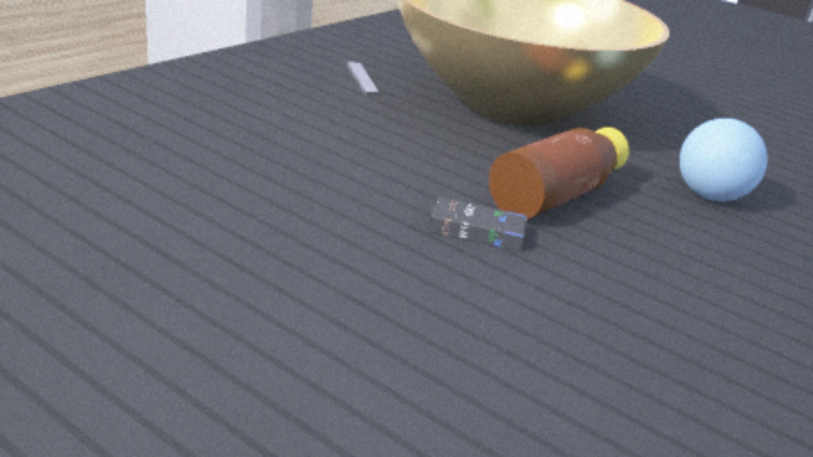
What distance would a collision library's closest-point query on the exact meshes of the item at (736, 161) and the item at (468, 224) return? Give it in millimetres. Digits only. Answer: 137
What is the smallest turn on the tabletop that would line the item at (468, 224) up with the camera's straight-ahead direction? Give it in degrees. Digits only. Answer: 82
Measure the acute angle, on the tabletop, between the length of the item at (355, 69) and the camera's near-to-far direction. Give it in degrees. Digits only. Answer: 20
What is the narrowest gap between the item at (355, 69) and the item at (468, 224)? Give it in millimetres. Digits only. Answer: 190
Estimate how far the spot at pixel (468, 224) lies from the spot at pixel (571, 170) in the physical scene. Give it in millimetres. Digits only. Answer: 80
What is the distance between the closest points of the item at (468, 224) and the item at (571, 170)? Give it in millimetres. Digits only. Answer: 7
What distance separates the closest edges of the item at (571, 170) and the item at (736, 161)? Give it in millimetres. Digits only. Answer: 37
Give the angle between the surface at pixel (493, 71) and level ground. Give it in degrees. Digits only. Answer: 59
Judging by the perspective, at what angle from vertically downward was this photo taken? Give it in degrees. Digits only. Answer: 60
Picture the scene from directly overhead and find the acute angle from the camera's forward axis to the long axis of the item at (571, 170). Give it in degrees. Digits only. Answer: 41
